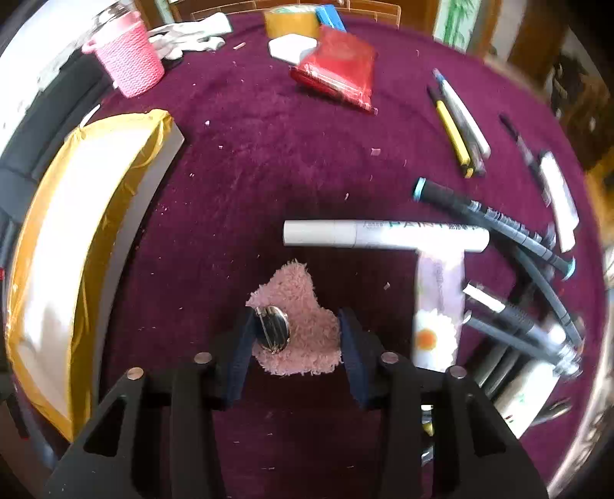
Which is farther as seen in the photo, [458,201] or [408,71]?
[408,71]

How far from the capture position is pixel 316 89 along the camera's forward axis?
0.178m

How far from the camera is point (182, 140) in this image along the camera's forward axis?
0.587 feet

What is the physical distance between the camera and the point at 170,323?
0.448ft

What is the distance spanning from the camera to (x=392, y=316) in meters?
0.128

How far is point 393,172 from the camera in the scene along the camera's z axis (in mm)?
159

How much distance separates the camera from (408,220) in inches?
5.75

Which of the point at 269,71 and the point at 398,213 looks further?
the point at 269,71

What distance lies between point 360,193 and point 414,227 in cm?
4.5

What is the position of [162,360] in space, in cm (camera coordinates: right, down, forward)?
(-8.9, 7.2, 12.9)

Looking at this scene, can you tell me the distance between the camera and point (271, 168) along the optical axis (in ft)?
0.549

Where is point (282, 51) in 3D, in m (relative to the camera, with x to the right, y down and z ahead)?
(-0.016, -0.245, 0.212)

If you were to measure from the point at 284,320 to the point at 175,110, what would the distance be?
0.826 ft

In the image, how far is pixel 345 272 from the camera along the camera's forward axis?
139 mm

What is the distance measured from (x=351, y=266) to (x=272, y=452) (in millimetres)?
128

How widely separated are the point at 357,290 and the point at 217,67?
0.324 meters

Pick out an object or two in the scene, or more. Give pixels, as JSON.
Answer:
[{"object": "pink fluffy brooch", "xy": [302, 327]}]

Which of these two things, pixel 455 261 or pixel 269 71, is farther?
pixel 269 71
